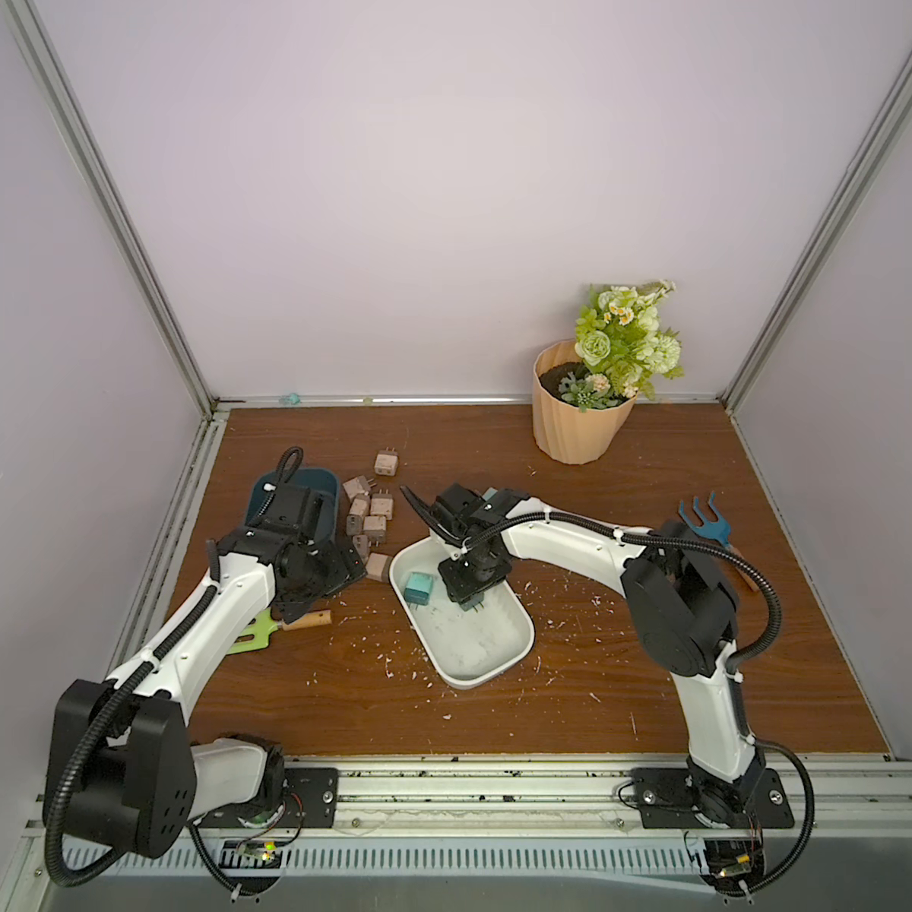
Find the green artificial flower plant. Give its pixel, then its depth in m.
(622, 348), 0.934 m
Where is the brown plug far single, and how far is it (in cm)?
(385, 461), 110.8 cm
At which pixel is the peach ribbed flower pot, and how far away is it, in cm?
(565, 432), 103.4 cm
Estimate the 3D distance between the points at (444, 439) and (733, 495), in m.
0.59
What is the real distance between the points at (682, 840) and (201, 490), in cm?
98.7
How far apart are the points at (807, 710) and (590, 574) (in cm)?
52.7
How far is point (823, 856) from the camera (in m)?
0.69
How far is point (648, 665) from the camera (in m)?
0.87
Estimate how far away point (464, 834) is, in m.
0.73
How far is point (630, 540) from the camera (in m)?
0.56
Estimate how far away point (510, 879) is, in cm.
70.2
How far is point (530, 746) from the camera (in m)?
0.79
